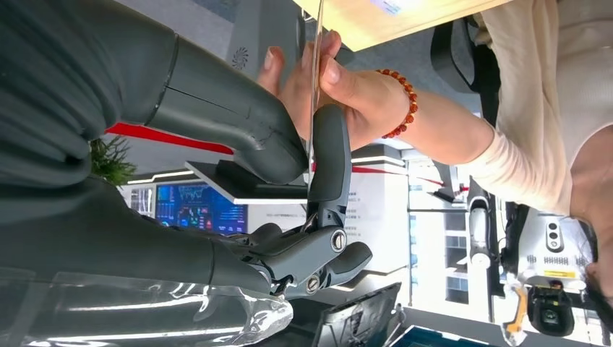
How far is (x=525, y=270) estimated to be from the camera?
1.48 meters

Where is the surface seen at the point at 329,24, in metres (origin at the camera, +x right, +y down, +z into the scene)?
(0.042, -0.268, 0.544)

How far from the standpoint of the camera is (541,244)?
4.823ft

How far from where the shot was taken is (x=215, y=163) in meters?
1.20

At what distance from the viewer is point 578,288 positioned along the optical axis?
138.3 cm

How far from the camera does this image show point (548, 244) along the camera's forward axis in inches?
57.39

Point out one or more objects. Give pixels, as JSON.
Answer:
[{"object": "thin card", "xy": [316, 87]}]

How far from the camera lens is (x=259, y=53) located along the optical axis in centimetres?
118.3

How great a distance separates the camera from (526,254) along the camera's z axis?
1.49m

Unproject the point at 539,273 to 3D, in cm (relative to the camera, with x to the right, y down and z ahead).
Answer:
(110.4, 45.4, 145.1)

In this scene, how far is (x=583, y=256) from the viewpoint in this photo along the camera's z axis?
138.7 cm
